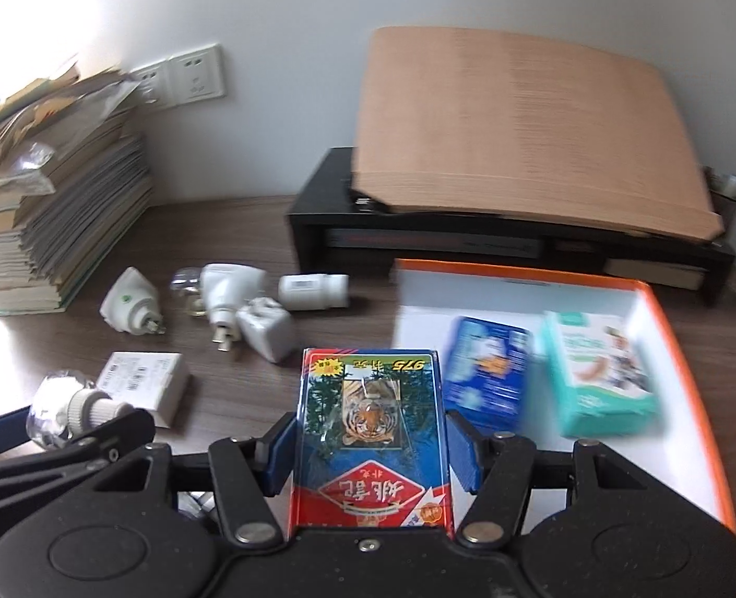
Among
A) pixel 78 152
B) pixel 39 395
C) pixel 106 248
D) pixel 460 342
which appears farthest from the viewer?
pixel 106 248

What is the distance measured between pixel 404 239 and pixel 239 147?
30.2 centimetres

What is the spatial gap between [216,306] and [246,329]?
3.5 cm

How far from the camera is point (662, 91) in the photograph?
326mm

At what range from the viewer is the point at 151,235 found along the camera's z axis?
50.0 centimetres

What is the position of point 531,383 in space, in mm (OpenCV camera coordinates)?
(121, 62, 268)

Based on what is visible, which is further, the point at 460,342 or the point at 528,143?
the point at 528,143

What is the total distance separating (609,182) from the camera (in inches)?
12.06

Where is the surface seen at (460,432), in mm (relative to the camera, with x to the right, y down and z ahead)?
(28, 40, 111)

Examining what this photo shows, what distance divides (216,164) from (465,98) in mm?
380

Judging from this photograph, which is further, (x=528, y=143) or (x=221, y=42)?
(x=221, y=42)

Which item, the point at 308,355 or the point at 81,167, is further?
the point at 81,167

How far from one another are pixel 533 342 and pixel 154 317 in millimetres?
338

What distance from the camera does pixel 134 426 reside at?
0.445ft

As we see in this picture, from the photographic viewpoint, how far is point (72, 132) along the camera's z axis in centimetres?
32.7

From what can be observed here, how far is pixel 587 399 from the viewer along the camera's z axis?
0.22 m

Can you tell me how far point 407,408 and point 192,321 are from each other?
286 millimetres

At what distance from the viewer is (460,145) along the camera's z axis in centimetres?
33.3

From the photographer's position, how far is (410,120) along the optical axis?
13.66 inches

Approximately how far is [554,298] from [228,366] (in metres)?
0.28

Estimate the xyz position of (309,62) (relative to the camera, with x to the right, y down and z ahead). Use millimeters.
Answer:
(-75, -307, 433)

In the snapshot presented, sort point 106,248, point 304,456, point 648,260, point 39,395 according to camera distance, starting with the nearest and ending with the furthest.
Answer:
1. point 304,456
2. point 39,395
3. point 648,260
4. point 106,248

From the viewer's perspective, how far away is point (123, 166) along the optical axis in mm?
484
